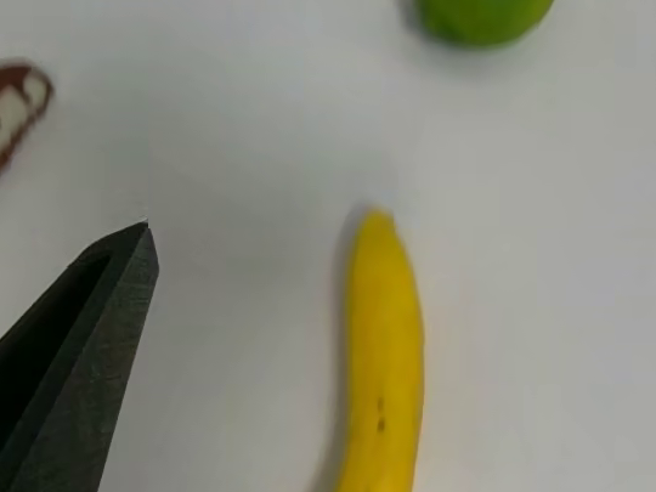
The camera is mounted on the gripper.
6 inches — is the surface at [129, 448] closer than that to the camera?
no

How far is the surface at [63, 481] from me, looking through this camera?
About 3.4 inches from the camera.

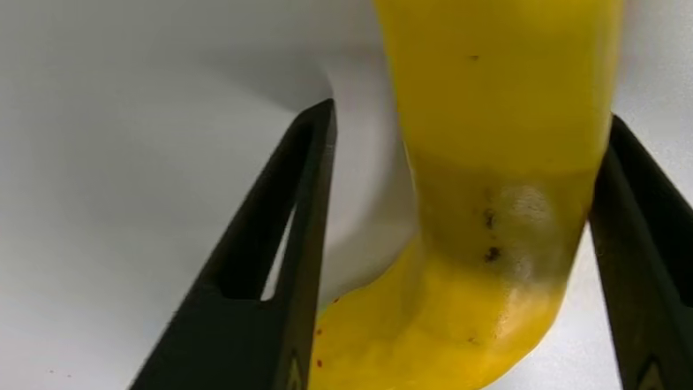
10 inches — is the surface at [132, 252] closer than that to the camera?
yes

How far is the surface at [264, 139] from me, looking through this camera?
About 4.8 inches from the camera.

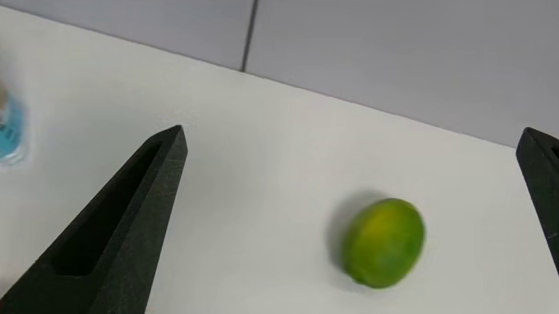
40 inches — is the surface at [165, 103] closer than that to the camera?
yes

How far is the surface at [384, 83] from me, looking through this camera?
About 16.8 inches from the camera.

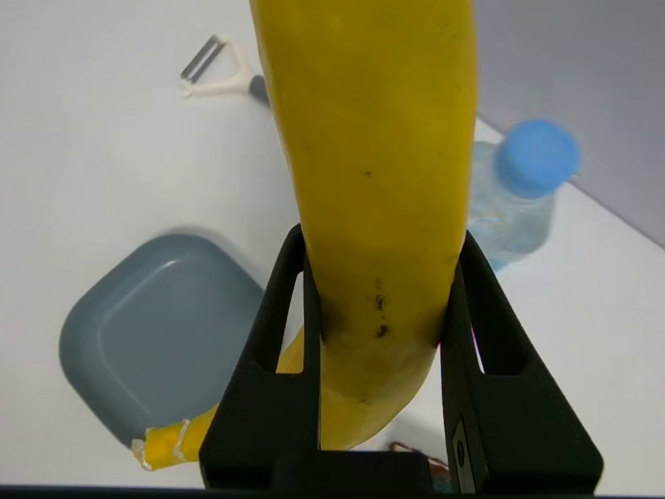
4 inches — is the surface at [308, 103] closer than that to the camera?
yes

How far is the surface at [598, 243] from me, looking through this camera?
About 14.8 inches from the camera.

